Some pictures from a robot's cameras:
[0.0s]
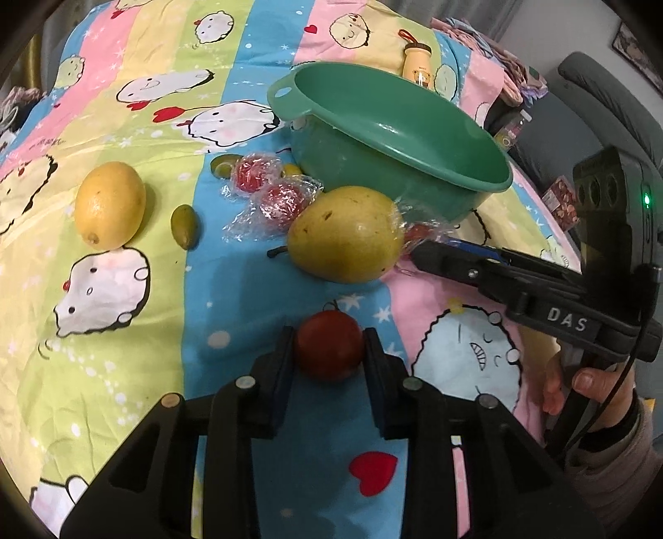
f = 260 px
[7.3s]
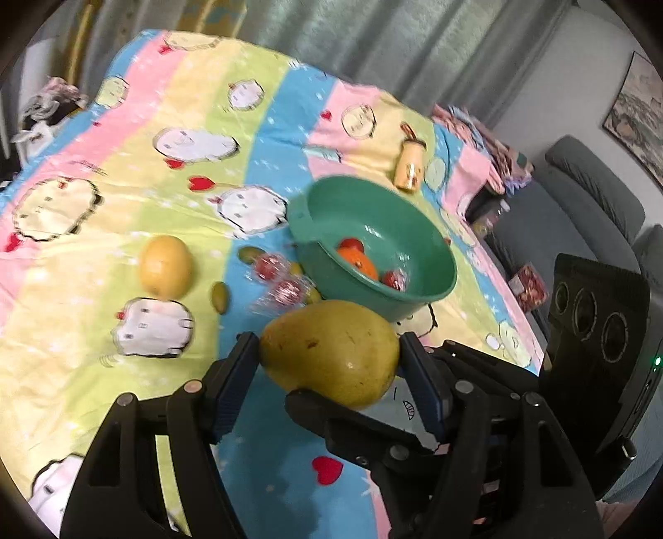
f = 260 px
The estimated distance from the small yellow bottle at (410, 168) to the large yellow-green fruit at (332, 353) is 23.4 in.
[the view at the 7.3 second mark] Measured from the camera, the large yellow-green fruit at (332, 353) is 3.7 in away.
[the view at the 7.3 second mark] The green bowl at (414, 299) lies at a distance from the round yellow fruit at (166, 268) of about 8.5 in.
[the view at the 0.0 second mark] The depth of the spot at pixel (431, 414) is 2.4 in.
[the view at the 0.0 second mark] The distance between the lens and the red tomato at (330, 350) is 3.9 in.
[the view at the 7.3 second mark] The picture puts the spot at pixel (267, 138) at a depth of 20.1 in.
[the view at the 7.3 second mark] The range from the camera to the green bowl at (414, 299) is 8.7 in.
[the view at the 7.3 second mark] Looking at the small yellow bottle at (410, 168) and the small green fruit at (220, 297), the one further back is the small yellow bottle.
